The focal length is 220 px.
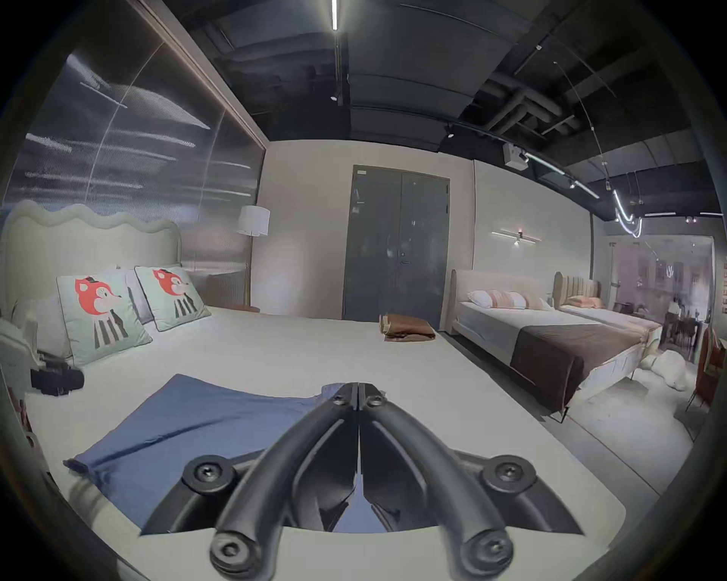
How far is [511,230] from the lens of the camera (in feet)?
9.669

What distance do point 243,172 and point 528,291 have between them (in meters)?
4.504

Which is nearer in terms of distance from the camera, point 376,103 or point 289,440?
point 289,440

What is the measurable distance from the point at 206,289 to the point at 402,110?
2984 millimetres

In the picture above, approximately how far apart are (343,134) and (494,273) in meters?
3.106

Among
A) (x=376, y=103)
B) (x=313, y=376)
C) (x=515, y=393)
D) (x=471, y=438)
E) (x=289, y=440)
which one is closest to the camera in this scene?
(x=289, y=440)

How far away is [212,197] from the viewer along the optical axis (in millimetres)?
1741

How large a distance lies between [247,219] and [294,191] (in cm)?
104.3

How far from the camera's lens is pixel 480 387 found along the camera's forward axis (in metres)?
0.612

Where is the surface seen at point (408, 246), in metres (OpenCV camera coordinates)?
(0.636, -0.633, 2.950)

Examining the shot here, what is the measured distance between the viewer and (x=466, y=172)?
282.7 centimetres

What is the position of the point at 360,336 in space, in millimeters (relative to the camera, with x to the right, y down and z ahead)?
(-17, 231, 1084)

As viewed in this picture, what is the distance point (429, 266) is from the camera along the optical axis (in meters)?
2.997

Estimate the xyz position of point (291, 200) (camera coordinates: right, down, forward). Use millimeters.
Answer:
(-1030, -1305, 2791)

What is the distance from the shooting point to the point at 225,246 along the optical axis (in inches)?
85.05

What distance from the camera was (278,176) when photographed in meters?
2.742

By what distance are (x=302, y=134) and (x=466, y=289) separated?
11.097 ft

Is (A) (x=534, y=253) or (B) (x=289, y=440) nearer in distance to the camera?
(B) (x=289, y=440)

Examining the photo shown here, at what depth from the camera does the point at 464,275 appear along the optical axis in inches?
111.62

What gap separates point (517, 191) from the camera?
287.0cm

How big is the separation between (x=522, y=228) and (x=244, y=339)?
409.2 cm

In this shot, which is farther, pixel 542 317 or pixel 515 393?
pixel 542 317

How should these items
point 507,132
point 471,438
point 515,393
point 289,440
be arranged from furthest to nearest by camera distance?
1. point 507,132
2. point 515,393
3. point 471,438
4. point 289,440
